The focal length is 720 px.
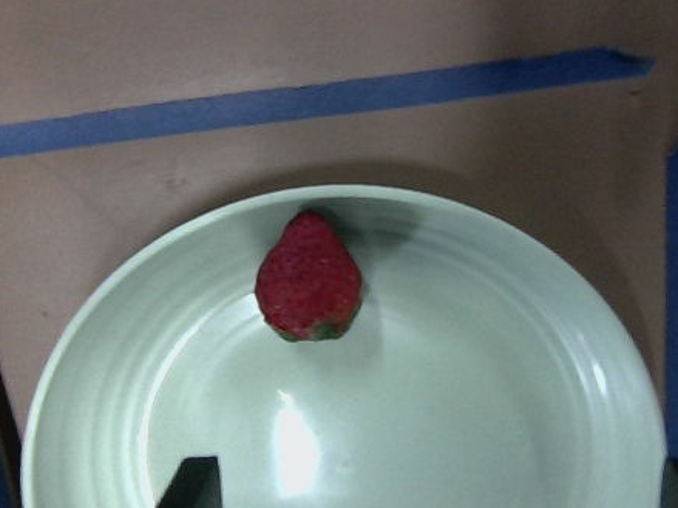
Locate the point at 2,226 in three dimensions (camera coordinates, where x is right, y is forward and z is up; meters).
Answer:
(-0.106, 0.232, 0.009)

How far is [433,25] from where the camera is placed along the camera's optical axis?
0.210m

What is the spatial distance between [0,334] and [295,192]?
11.5 centimetres

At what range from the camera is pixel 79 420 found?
229mm

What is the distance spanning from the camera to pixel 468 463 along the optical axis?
24.0 centimetres

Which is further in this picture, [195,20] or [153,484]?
[153,484]

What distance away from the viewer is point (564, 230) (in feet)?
0.739

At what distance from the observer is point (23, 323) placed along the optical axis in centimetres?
24.1

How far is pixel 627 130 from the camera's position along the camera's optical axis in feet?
0.707

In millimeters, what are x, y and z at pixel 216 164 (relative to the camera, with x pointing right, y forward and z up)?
(-37, 224, 28)

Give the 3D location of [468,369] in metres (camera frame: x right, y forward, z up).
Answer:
(0.042, 0.231, -0.037)

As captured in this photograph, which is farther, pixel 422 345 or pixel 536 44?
pixel 422 345

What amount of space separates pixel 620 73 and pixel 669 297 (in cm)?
7.4

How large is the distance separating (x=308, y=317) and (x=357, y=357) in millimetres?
40

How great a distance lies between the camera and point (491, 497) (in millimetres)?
242

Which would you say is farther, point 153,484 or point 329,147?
point 153,484

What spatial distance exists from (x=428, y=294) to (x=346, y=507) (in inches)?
3.19

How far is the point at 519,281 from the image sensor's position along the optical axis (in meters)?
0.216

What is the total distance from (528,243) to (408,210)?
1.39 inches

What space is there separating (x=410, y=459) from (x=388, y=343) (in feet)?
0.137

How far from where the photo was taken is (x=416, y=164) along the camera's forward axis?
0.221 m
